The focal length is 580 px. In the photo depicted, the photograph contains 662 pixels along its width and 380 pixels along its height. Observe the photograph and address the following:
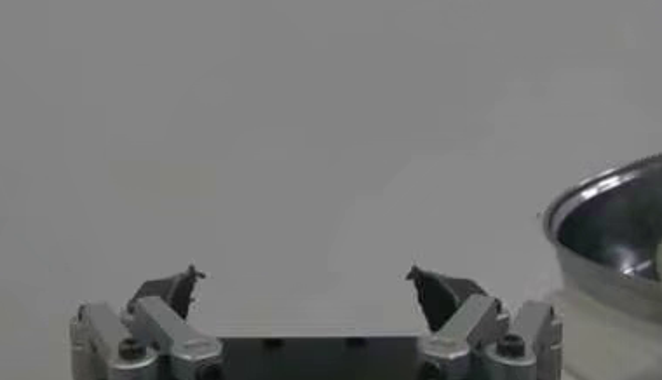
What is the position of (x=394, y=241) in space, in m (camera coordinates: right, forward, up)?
(0.069, 0.657, -0.056)

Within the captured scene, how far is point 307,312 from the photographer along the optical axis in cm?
66.6

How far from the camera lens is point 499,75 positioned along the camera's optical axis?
24.71 inches

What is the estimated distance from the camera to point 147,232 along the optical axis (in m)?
0.626

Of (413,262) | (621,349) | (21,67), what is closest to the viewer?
(621,349)

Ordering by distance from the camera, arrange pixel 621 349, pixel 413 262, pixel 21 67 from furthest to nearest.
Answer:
pixel 413 262, pixel 21 67, pixel 621 349

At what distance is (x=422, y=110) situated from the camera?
0.628m

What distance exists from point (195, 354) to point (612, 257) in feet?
1.071

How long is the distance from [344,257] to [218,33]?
0.281 meters

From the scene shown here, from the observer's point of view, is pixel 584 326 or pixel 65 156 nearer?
pixel 584 326

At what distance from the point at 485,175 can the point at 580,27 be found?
18.6cm

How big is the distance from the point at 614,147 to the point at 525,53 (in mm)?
147

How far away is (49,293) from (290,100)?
34.9cm

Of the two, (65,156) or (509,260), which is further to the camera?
(509,260)

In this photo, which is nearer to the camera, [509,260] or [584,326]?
[584,326]

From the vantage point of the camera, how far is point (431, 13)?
0.605 metres

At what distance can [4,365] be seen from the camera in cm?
64.3

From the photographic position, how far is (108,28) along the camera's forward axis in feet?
1.882

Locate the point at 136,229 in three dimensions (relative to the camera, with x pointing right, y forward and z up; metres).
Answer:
(-0.217, 0.624, -0.044)

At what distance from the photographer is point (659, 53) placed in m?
0.638

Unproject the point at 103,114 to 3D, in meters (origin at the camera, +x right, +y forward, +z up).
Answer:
(-0.245, 0.593, 0.081)

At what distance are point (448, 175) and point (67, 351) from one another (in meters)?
0.478

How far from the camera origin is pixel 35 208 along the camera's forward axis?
0.607 metres
